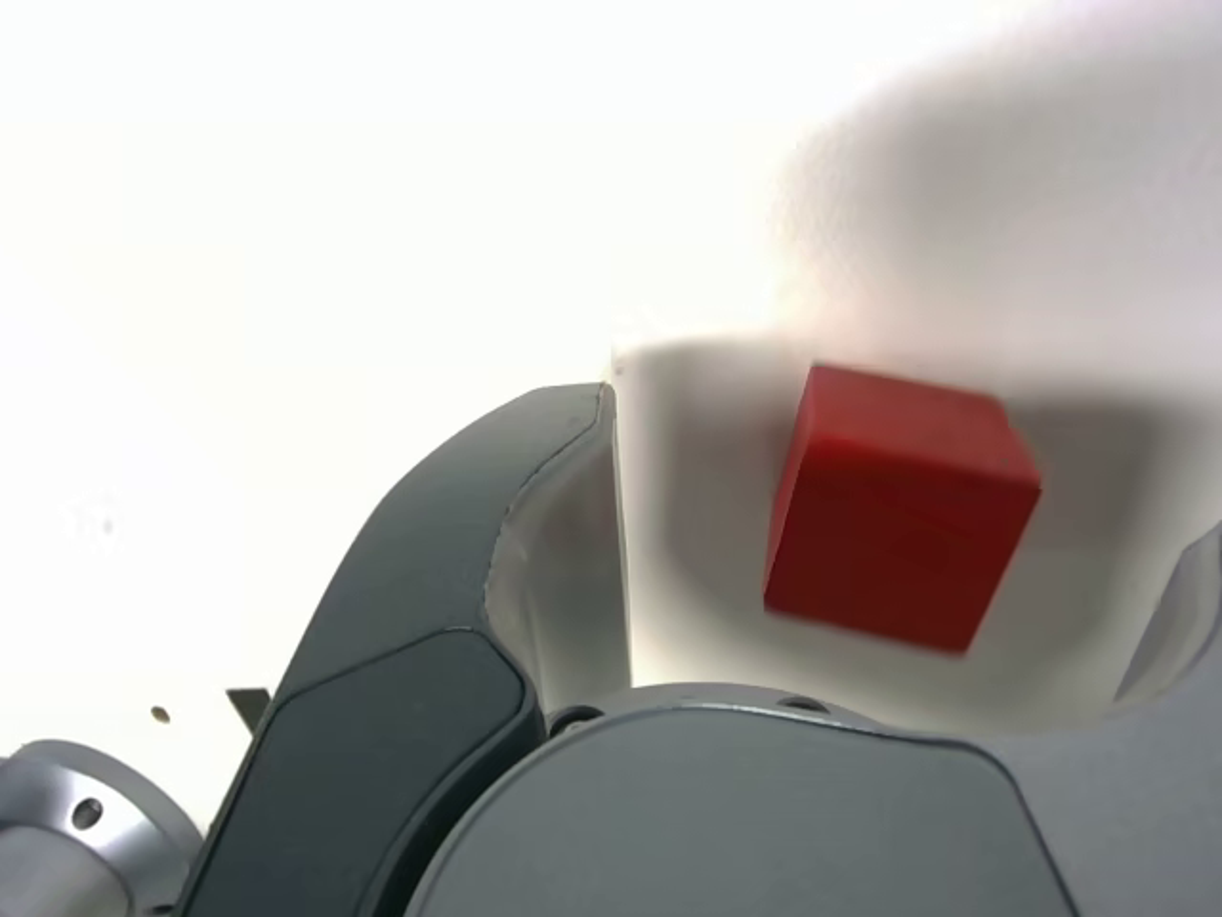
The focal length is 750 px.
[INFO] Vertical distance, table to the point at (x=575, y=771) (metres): 0.122
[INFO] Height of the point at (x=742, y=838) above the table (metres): 0.125
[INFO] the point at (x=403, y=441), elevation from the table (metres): 0.000
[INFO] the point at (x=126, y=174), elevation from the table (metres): 0.000
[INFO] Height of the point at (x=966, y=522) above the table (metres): 0.043
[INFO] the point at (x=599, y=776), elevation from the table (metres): 0.122
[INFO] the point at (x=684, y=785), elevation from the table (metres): 0.122
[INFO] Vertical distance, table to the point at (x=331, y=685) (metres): 0.115
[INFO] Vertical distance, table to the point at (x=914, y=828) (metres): 0.122
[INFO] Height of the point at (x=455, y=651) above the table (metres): 0.110
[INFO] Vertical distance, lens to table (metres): 0.160
